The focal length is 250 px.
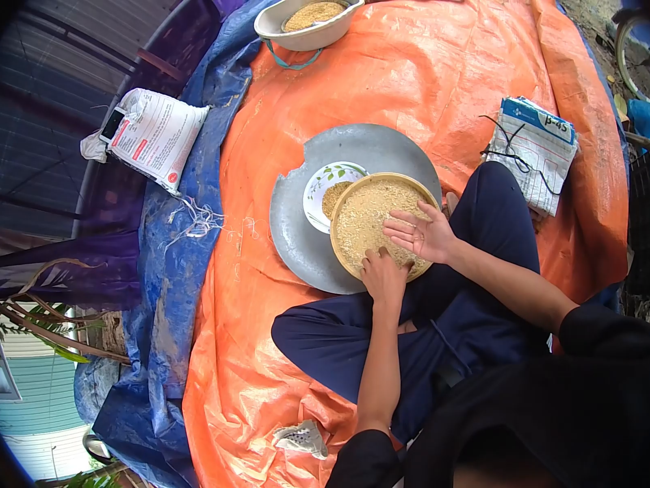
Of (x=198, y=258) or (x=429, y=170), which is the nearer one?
(x=429, y=170)

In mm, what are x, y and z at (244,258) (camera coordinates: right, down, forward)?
(-264, 50, 795)

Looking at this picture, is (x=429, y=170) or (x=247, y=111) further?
(x=247, y=111)

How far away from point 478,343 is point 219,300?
0.83 metres

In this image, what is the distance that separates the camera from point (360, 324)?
53.3 centimetres

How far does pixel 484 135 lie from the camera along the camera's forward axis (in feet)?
1.89

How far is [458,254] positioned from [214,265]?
2.694 ft

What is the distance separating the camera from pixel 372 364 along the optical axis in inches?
16.70

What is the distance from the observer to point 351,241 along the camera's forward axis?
0.61 meters

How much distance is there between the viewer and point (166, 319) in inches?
29.57

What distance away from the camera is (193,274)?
32.49 inches

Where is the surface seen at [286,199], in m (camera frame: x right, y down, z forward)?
(-0.121, -0.137, 0.762)

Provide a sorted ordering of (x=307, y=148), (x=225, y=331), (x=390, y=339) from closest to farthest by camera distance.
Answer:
1. (x=390, y=339)
2. (x=307, y=148)
3. (x=225, y=331)

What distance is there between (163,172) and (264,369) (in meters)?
0.88

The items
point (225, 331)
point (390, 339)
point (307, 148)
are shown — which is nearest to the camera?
point (390, 339)

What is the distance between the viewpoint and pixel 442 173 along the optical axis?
61.5 cm

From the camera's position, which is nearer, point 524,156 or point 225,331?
point 524,156

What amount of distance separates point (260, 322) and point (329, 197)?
17.17 inches

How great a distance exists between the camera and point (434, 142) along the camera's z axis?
63.4cm

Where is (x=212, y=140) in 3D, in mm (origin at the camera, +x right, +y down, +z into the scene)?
(-468, -423, 892)

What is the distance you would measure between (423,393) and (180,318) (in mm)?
818

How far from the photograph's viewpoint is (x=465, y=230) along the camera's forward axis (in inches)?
17.67

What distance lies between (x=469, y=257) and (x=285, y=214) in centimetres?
53.8
